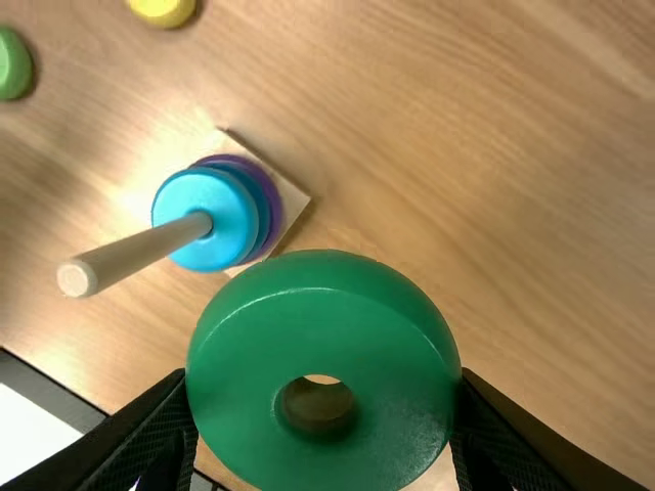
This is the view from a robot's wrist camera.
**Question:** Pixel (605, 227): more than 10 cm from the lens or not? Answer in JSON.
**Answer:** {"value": true}

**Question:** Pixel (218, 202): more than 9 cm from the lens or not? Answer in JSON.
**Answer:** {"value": true}

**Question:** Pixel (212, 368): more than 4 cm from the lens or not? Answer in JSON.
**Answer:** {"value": true}

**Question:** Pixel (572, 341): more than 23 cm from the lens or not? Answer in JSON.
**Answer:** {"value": true}

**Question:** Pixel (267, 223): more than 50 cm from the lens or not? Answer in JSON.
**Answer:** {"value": false}

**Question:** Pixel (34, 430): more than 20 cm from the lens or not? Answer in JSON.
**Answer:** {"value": true}

